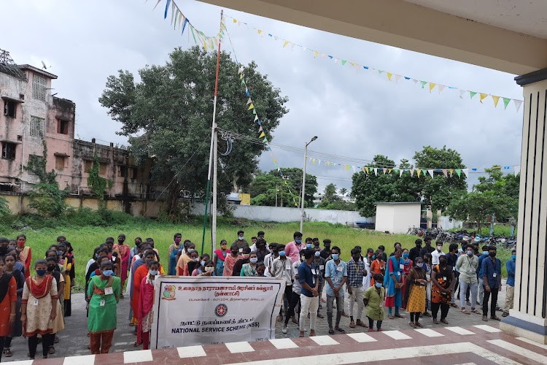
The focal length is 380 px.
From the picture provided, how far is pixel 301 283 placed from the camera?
226 inches

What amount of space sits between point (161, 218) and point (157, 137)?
6.01 metres

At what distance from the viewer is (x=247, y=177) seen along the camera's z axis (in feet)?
77.7

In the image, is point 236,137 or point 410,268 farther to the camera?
point 236,137

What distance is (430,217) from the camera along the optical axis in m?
31.7

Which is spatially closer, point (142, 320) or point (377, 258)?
point (142, 320)

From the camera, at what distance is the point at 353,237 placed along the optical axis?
20516mm

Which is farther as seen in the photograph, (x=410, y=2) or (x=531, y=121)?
(x=531, y=121)

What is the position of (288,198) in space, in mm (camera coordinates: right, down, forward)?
(1670, 1833, 42969)

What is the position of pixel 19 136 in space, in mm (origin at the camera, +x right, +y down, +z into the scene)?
(-12783, -2293, 19344)

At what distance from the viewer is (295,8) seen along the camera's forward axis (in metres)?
3.20

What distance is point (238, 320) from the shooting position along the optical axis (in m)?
5.13

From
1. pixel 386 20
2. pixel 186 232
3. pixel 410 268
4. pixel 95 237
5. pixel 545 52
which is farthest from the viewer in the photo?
pixel 186 232

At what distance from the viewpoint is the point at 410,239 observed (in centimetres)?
2150

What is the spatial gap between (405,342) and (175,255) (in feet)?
16.5

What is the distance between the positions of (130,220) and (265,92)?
1125 centimetres

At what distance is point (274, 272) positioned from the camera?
647cm

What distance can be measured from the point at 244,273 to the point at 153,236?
468 inches

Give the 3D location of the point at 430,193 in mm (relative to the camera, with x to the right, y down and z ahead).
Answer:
(11601, 781, 28391)

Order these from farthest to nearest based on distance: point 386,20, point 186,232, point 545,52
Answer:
1. point 186,232
2. point 545,52
3. point 386,20

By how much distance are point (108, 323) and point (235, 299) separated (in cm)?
155

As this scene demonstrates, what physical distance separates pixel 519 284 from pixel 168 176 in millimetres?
22903

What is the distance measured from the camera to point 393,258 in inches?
291
